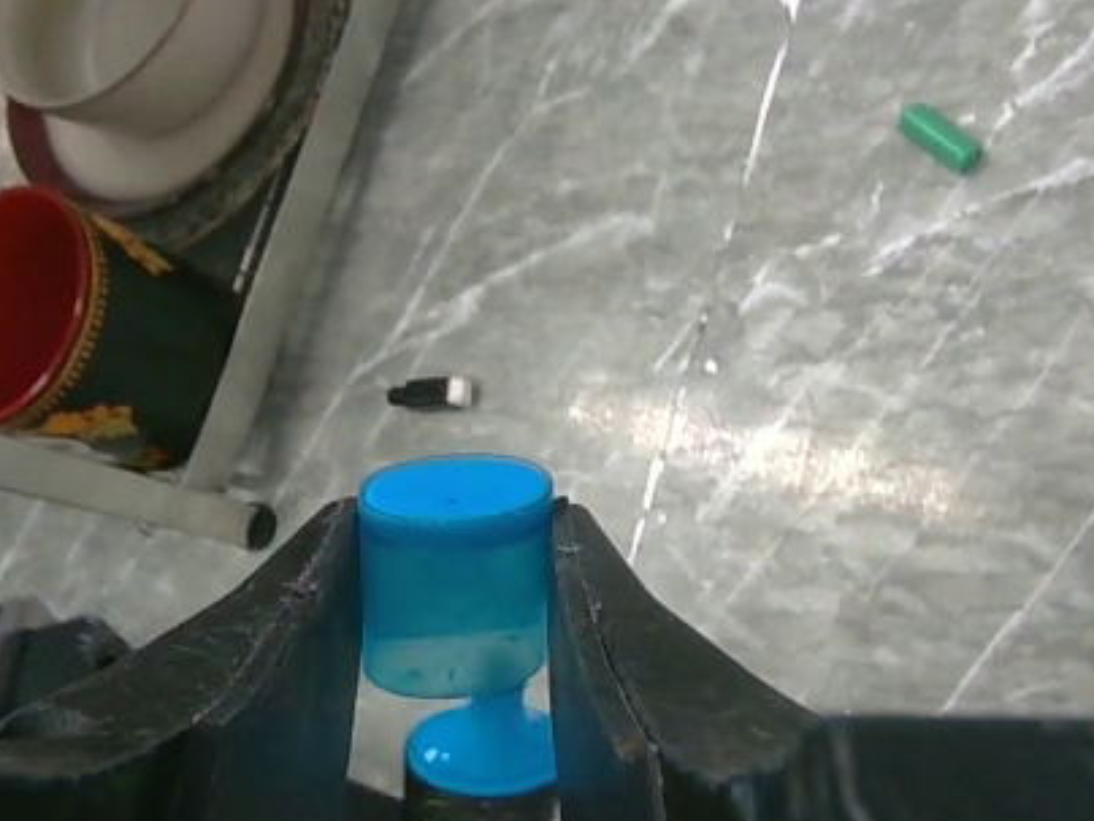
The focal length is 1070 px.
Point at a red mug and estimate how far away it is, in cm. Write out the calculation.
Position in the image: (12, 312)
Edges: (34, 435), (106, 222)
Apparent span = sqrt((106 - 34)**2 + (435 - 222)**2) = 225 px
Actual span ~ 9.1 cm
Depth = focal length * actual span / apparent span = 1070 * 9.1 / 225 = 43.3 cm
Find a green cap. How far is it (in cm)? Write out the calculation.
Position in the image: (938, 139)
Edges: (902, 108), (978, 165)
Apparent span = sqrt((978 - 902)**2 + (165 - 108)**2) = 95 px
Actual span ~ 3.4 cm
Depth = focal length * actual span / apparent span = 1070 * 3.4 / 95 = 38.3 cm
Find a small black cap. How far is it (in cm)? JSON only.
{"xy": [434, 394], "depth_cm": 46.6}
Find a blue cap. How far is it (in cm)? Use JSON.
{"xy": [456, 556], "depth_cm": 13.6}
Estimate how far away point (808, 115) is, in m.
0.421
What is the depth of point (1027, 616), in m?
0.339
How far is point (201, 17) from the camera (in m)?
0.482
